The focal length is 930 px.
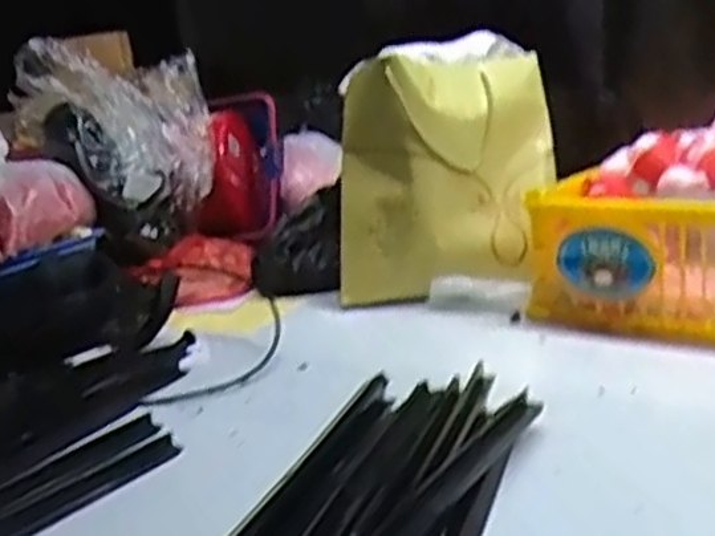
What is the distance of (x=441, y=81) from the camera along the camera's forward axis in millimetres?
1189

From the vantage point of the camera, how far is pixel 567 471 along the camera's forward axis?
27.86 inches

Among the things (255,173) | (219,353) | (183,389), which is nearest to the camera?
(183,389)

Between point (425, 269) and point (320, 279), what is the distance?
6.37 inches

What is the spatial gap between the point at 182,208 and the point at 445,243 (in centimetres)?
39.4

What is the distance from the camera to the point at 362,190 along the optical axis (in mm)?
1169

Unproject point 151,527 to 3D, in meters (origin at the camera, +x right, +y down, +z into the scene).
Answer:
(-0.158, 0.199, 0.705)

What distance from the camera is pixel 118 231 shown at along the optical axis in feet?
4.000

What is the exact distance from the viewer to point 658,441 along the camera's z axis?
744 millimetres

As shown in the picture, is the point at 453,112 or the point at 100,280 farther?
the point at 453,112

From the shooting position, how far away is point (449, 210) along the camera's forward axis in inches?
45.86

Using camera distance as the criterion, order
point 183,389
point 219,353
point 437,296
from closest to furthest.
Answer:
1. point 183,389
2. point 219,353
3. point 437,296

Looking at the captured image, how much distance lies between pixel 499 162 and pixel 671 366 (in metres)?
0.375

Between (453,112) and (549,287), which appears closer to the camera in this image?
(549,287)

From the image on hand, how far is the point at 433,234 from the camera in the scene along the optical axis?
116.5cm

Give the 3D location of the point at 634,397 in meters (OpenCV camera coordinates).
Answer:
(0.249, 0.116, 0.844)

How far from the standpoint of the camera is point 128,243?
1.237 meters

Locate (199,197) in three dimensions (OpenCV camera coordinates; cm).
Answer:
(-23.0, -10.3, 134.3)

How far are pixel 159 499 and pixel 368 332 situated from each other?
15.16 inches

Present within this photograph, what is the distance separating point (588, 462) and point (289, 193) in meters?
0.917

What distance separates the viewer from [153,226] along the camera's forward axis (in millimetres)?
1265

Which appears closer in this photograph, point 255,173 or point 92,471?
point 92,471

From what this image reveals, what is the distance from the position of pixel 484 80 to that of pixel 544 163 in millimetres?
132
